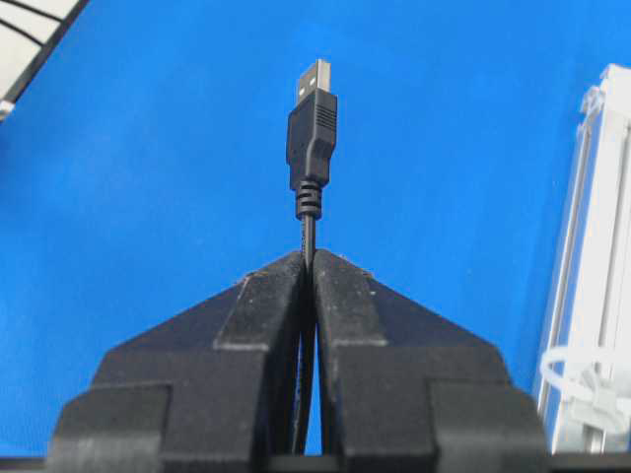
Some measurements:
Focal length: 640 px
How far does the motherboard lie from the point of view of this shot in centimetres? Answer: No motherboard in view, so I can't say.
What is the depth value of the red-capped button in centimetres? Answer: I can't tell, because I don't see any red-capped button.
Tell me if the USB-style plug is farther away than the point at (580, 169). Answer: no
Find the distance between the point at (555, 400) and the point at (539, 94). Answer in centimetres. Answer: Going straight from the point at (555, 400) to the point at (539, 94) covers 17.3 cm.
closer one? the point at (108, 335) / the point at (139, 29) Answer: In the comparison between the point at (108, 335) and the point at (139, 29), the closer to the camera is the point at (108, 335).
